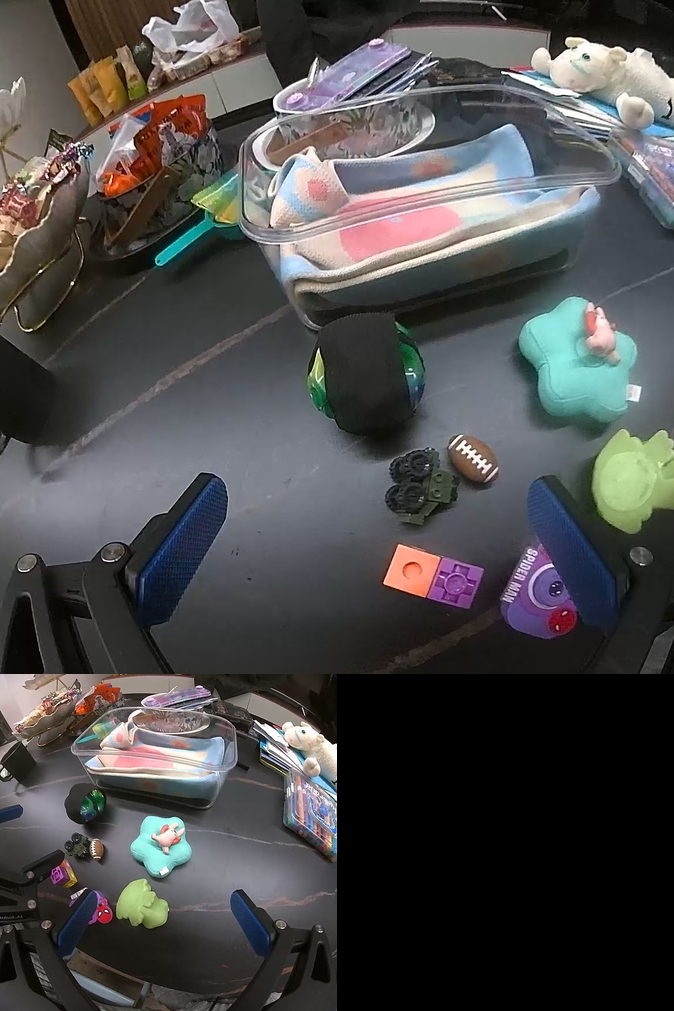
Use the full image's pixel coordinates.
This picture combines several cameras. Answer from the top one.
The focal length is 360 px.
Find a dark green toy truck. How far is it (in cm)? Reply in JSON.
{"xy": [420, 489], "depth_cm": 16.5}
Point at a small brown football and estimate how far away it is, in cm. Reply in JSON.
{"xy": [471, 459], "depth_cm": 17.5}
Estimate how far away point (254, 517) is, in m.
0.189
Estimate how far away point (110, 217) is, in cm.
27.9
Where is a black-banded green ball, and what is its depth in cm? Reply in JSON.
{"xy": [366, 376], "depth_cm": 16.0}
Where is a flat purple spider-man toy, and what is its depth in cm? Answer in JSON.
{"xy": [534, 590], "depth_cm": 13.9}
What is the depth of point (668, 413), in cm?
18.4
